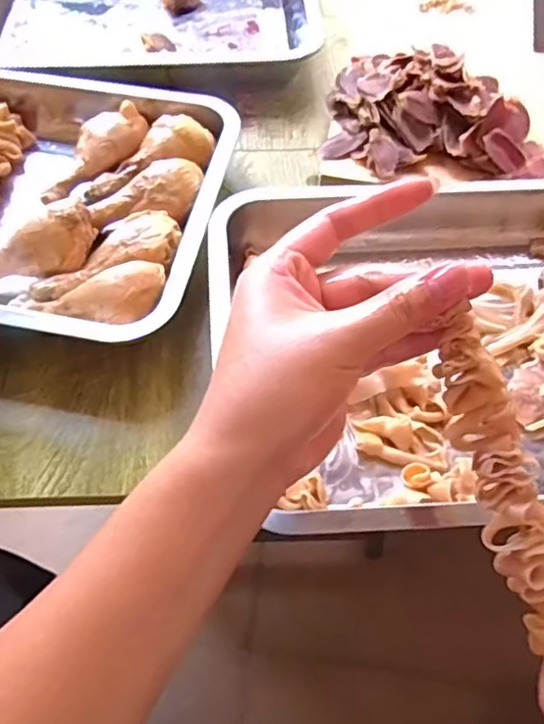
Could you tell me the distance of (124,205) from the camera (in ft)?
1.527

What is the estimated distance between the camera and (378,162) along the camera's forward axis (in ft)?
1.659

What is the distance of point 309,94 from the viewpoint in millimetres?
605

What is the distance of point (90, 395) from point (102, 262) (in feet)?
0.329

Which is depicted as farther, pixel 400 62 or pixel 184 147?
pixel 400 62

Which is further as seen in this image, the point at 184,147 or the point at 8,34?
the point at 8,34

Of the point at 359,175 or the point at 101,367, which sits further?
the point at 359,175

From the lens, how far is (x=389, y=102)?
0.519 meters

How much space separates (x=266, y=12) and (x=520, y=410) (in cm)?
53.4

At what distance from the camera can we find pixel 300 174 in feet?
1.770

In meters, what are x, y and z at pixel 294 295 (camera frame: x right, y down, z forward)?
(0.010, -0.030, 0.277)

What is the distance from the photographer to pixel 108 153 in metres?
0.496

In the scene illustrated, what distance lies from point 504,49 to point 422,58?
14.6cm

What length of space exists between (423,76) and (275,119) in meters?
0.135

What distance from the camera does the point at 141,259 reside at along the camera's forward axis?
16.47 inches

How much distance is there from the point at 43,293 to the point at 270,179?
0.736 ft

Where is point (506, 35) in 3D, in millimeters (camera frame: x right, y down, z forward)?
(232, -325, 626)

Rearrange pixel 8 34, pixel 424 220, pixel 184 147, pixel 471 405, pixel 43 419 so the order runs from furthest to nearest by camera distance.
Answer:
pixel 8 34 > pixel 424 220 > pixel 184 147 > pixel 43 419 > pixel 471 405

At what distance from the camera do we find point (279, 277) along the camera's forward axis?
282 mm

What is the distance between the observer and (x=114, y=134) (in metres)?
0.494

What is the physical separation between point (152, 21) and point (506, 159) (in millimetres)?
419

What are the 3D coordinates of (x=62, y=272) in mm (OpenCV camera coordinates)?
(-150, -64, 429)

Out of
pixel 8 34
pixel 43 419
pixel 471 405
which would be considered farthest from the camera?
pixel 8 34
